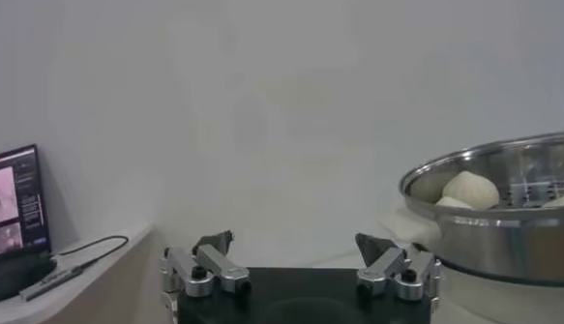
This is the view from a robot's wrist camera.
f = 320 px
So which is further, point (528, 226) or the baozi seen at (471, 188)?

the baozi seen at (471, 188)

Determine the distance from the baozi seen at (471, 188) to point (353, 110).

about 309 millimetres

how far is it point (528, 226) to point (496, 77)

about 522 millimetres

